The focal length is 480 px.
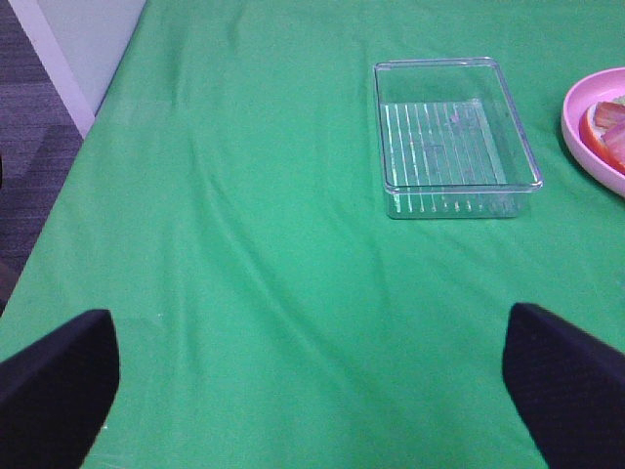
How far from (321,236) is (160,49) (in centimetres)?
38.8

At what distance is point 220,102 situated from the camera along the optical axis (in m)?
0.577

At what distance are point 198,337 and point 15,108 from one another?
6.171ft

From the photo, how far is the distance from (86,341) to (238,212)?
14.30 inches

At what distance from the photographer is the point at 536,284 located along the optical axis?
15.84 inches

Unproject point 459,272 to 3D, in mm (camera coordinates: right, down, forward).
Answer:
(127, 50, 414)

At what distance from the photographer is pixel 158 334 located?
0.387 m

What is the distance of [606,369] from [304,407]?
28.9cm

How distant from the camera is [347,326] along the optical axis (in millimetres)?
384

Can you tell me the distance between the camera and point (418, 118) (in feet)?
1.781

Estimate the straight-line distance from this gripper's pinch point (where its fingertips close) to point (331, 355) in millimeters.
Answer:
262

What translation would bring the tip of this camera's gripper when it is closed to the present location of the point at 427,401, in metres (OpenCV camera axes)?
(0.083, 0.102, 0.225)

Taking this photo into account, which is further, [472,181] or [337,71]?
[337,71]

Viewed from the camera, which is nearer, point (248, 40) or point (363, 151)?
point (363, 151)

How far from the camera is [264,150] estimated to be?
521 millimetres

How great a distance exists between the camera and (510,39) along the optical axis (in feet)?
2.087

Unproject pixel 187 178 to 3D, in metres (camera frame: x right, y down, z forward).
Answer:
(-0.127, -0.036, 0.498)

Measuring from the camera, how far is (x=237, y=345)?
378 mm

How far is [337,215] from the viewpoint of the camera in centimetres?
45.8

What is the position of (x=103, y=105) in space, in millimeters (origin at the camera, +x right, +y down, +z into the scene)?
(-250, -130, 584)

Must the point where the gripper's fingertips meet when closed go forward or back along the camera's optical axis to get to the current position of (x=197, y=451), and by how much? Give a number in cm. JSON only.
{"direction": "forward", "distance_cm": 21.0}

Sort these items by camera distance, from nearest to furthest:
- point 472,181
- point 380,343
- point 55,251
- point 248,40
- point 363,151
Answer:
point 380,343, point 55,251, point 472,181, point 363,151, point 248,40

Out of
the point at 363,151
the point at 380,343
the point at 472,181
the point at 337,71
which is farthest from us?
the point at 337,71

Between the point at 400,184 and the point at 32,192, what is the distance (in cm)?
148.3

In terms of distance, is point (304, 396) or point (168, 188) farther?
point (168, 188)

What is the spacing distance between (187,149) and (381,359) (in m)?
0.306

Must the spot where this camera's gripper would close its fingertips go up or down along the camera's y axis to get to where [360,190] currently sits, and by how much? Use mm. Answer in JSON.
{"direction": "up", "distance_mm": 55}
